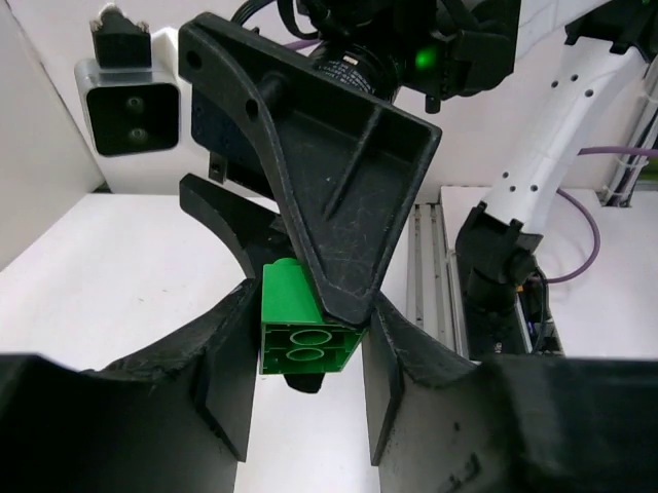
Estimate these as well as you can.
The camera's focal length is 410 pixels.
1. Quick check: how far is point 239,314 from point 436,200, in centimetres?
74.3 centimetres
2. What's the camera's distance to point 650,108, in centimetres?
60.5 centimetres
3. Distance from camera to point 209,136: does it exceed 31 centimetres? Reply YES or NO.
NO
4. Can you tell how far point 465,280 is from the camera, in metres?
0.580 metres
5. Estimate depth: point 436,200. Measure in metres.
0.804 metres
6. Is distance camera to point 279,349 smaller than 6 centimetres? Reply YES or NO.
NO
